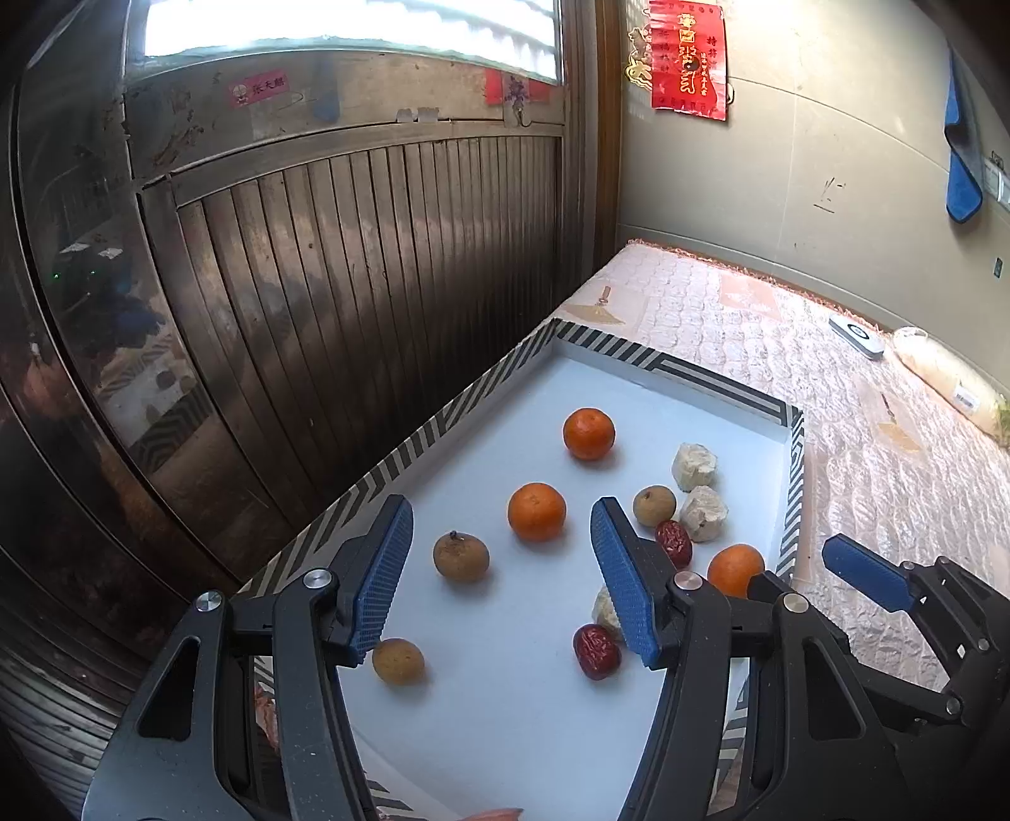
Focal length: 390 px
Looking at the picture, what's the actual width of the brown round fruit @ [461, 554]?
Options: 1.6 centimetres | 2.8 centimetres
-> 2.8 centimetres
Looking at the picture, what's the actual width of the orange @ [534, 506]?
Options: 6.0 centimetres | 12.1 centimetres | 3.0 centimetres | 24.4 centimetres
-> 3.0 centimetres
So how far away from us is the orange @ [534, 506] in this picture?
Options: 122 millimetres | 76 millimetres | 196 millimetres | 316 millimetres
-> 196 millimetres
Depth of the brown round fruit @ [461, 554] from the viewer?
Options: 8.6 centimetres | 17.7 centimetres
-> 17.7 centimetres
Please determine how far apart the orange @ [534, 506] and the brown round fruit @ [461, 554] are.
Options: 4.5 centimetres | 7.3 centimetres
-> 4.5 centimetres
